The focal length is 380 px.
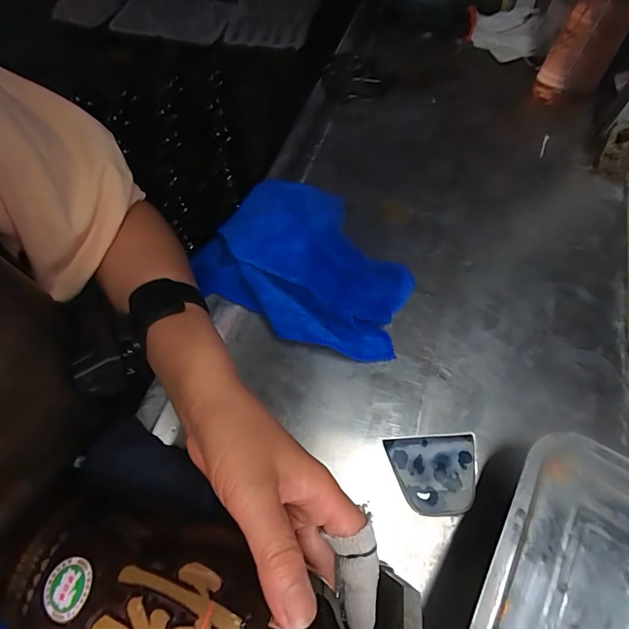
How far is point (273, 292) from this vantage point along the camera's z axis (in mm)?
371

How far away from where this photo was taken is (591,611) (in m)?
0.246

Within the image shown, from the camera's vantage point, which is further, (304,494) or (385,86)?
(385,86)

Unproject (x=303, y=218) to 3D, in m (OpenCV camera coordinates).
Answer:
(-0.011, -0.098, 0.390)

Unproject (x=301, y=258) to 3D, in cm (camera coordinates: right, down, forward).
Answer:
(-1.3, -5.5, 37.6)

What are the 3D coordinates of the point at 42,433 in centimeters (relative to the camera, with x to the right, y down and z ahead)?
(-17.2, 7.5, 24.2)

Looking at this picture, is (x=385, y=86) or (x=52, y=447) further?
(x=385, y=86)

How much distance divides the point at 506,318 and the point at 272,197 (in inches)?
11.05

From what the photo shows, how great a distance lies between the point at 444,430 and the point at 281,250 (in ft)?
0.744

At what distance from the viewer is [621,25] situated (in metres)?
0.497

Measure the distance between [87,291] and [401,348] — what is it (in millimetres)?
285

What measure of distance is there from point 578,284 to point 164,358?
0.440 meters

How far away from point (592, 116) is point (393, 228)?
1.236 feet

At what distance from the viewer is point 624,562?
261 millimetres

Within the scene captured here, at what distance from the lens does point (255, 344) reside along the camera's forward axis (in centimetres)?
37.6

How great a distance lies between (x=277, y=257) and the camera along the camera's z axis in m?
0.373

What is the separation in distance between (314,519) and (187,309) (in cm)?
16.1

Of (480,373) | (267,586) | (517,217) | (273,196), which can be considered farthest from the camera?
(517,217)

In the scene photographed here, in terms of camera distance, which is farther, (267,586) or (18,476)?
(18,476)

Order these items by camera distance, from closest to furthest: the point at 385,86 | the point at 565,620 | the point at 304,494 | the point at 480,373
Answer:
the point at 304,494
the point at 565,620
the point at 480,373
the point at 385,86

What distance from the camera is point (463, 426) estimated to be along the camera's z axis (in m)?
0.349

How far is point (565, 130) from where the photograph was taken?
558 mm

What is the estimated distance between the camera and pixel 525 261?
43.9 cm
